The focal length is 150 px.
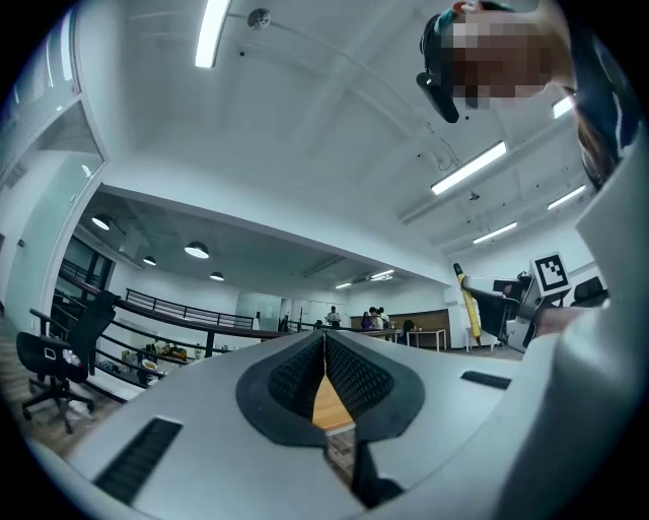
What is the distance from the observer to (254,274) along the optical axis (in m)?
6.808

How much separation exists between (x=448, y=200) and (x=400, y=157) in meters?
1.521

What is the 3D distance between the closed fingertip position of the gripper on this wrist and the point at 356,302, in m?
7.994

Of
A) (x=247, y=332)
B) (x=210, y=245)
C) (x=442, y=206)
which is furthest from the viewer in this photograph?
(x=210, y=245)

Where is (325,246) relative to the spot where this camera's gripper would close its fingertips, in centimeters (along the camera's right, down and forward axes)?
(0.1, -22.3, 204.7)

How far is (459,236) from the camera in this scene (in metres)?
3.844

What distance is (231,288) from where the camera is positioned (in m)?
6.397

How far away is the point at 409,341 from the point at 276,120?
746.9 centimetres

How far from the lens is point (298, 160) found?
7.933 feet

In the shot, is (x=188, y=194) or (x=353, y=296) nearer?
(x=188, y=194)

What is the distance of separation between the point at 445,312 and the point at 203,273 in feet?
31.888

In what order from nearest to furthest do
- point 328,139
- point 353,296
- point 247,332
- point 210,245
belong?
point 247,332, point 328,139, point 210,245, point 353,296

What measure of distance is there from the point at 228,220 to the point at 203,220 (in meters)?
3.388

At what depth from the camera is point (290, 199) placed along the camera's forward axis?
2056 millimetres

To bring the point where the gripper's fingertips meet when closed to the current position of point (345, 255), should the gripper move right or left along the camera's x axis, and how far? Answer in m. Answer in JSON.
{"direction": "right", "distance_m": 0.322}

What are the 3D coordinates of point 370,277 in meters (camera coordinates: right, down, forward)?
(1.878, 0.793, 6.042)

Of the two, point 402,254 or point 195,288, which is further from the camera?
point 195,288

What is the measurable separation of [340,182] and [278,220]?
64.47 inches

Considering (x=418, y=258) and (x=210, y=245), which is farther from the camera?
(x=210, y=245)

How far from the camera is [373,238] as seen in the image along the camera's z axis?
2721mm

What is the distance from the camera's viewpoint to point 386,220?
319.8 centimetres

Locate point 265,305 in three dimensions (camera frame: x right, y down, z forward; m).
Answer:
(-3.113, 2.473, 7.581)

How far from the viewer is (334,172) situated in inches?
109.66

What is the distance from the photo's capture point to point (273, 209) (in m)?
1.858

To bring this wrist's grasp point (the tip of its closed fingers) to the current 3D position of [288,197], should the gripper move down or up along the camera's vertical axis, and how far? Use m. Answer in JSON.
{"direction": "up", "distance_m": 0.911}

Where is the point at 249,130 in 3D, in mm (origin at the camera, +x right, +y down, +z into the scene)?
(-1235, -2124, 1957)

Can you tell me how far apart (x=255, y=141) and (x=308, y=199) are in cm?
141.8
